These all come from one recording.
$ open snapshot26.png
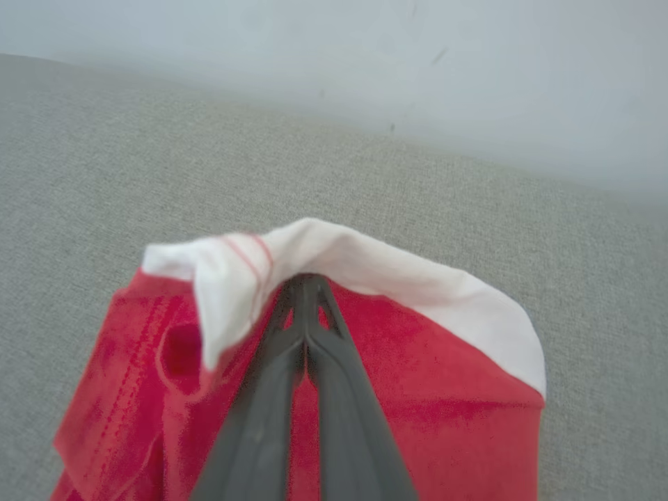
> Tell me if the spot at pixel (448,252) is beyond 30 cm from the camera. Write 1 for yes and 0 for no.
0
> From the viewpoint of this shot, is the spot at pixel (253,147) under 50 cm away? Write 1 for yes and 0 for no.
1
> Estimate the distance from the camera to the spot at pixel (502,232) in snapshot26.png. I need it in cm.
The distance from the camera to the spot at pixel (502,232) in snapshot26.png is 21.8 cm.
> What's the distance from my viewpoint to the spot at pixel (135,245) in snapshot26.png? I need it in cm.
Seen from the camera, the spot at pixel (135,245) in snapshot26.png lies at a depth of 19.6 cm.
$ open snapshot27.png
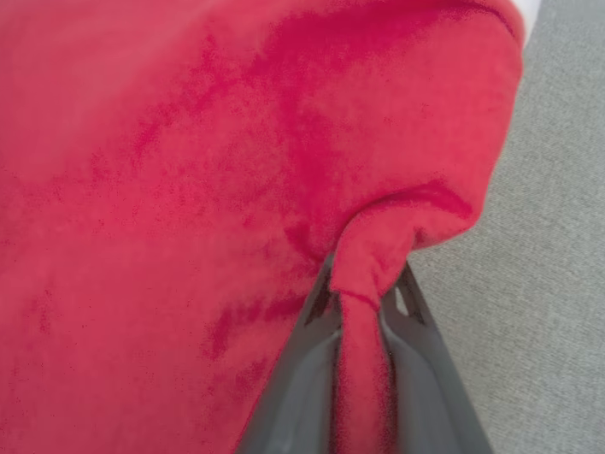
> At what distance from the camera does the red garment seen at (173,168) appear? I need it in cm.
In camera coordinates, the red garment seen at (173,168) has a depth of 15.7 cm.
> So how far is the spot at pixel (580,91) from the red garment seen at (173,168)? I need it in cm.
The Euclidean distance from the spot at pixel (580,91) to the red garment seen at (173,168) measures 20.5 cm.
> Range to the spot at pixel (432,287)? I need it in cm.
From the viewpoint of this photo, the spot at pixel (432,287) is 17.1 cm away.
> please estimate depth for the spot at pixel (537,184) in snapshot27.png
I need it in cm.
Relative to the camera, the spot at pixel (537,184) in snapshot27.png sits at a depth of 18.7 cm.
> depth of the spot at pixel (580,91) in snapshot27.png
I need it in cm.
The depth at the spot at pixel (580,91) in snapshot27.png is 20.6 cm.
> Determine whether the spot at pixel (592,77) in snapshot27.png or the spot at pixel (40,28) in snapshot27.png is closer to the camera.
Depth-wise, of the spot at pixel (592,77) in snapshot27.png and the spot at pixel (40,28) in snapshot27.png, the nearer is the spot at pixel (40,28) in snapshot27.png.
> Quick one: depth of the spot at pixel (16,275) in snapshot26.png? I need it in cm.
The z-distance from the camera to the spot at pixel (16,275) in snapshot26.png is 18.2 cm.
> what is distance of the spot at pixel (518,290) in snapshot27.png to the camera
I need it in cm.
Along the camera's viewing axis, the spot at pixel (518,290) in snapshot27.png is 17.4 cm out.
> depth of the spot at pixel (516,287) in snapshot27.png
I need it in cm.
The estimated depth of the spot at pixel (516,287) in snapshot27.png from the camera is 17.4 cm.
